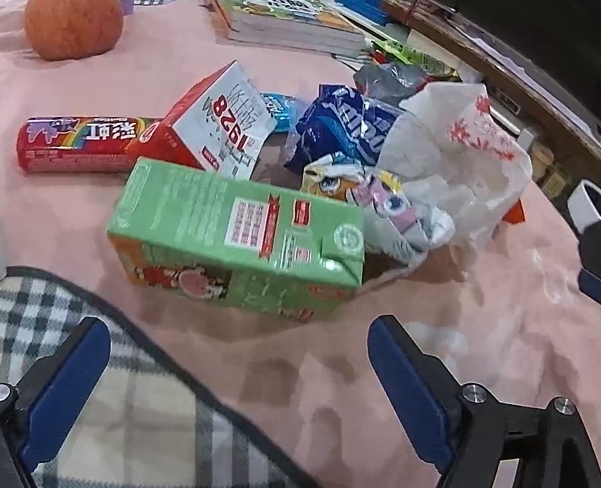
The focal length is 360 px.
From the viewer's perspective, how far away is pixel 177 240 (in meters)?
0.11

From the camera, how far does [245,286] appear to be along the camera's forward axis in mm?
127

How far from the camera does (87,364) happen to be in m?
0.09

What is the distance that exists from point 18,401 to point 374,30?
1509mm

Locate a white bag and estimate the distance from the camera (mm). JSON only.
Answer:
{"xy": [457, 153], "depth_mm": 160}

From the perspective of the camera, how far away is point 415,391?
8.4 centimetres

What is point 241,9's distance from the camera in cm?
31.8

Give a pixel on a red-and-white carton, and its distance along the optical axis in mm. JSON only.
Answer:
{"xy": [217, 127], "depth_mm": 158}

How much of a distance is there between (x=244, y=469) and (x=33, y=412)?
0.07 m

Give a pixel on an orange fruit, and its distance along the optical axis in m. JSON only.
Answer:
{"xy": [74, 16], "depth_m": 0.207}

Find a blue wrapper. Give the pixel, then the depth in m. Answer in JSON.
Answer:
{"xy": [340, 130], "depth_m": 0.178}

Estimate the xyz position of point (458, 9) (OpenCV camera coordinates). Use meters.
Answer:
(0.675, -0.894, 1.107)

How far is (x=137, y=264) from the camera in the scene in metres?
0.12

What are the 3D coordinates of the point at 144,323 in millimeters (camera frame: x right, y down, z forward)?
(-60, 32, 130)

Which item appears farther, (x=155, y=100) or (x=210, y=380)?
(x=155, y=100)

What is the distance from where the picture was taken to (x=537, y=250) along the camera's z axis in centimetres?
24.8

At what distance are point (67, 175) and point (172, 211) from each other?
9.4 centimetres

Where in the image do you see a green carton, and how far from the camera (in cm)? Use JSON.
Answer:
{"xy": [235, 241], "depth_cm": 11.4}

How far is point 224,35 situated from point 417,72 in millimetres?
214

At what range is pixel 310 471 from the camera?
11.2 centimetres

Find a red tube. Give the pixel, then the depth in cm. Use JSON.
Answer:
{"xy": [77, 144], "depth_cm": 14.7}

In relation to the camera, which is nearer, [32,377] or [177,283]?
[32,377]

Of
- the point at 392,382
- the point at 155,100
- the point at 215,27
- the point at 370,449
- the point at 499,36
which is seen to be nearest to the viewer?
the point at 392,382
